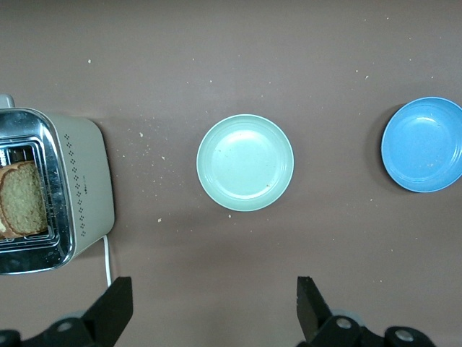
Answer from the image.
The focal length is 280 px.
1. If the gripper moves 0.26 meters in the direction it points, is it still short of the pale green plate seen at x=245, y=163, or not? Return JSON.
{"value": true}
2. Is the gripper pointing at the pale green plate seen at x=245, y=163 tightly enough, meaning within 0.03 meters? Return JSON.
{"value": false}
